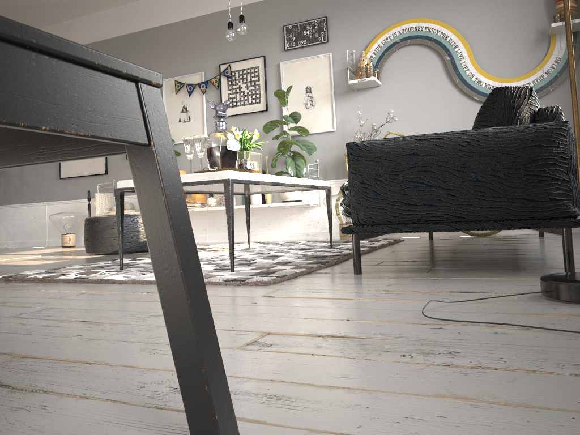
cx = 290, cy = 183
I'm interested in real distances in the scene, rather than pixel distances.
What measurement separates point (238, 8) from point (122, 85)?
542 cm

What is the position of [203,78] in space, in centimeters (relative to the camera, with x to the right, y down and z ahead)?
(-100, -120, 574)

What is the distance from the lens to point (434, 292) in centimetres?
166

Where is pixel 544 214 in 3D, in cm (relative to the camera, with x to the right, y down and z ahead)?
(95, 12, 187)

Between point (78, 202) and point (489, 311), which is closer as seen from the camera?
point (489, 311)

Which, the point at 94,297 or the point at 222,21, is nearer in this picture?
the point at 94,297

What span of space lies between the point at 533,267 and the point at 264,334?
1.43 m

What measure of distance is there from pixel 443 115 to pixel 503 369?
4.06m

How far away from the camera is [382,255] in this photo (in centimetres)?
307

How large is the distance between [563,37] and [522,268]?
296cm

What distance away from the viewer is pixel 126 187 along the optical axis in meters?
2.71

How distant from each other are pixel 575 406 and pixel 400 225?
142 cm

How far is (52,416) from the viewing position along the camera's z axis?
75 centimetres

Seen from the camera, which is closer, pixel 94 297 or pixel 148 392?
pixel 148 392

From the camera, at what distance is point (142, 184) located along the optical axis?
56 centimetres

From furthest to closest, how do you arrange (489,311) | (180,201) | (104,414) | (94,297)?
1. (94,297)
2. (489,311)
3. (104,414)
4. (180,201)

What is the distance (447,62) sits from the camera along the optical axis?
4.62 m

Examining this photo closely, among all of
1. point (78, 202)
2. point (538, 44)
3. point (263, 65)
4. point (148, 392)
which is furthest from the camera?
point (78, 202)

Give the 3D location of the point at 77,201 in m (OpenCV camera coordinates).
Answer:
(-2.75, 0.24, 6.50)

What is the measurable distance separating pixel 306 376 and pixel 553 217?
139 centimetres

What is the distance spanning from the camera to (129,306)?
1.68m

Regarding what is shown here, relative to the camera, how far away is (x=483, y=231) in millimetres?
4463

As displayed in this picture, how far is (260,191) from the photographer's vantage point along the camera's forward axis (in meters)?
3.69
